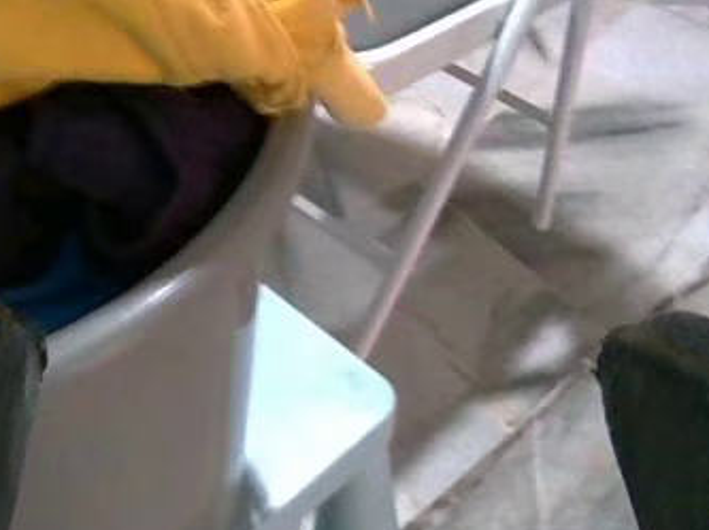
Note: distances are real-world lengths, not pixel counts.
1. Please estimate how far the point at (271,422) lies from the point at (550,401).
Around 47.6 cm.
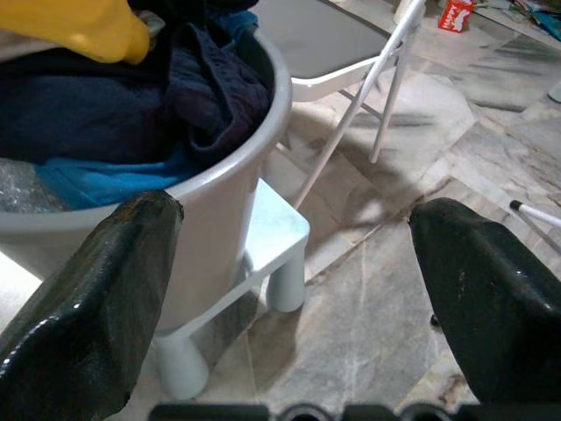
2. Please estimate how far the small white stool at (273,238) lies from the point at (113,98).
Around 37.7 cm.
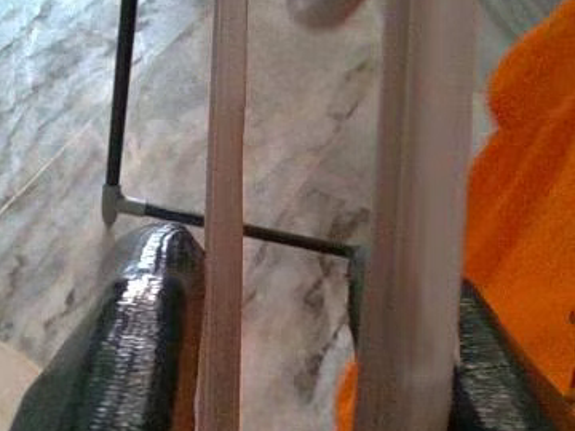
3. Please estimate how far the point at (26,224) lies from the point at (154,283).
Around 83.0 cm.
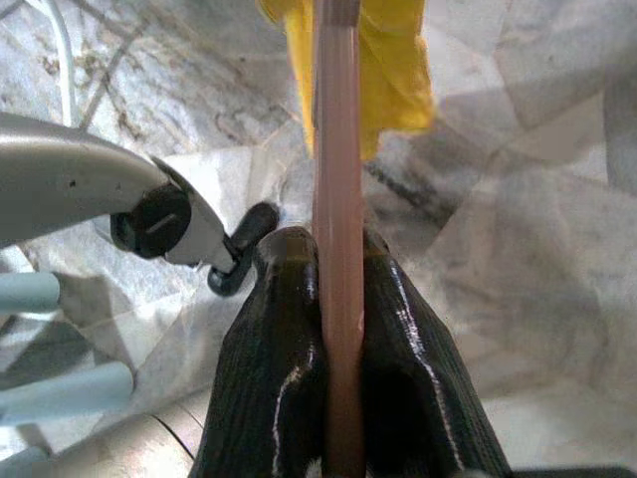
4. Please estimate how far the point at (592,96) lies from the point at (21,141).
Around 81.8 cm.
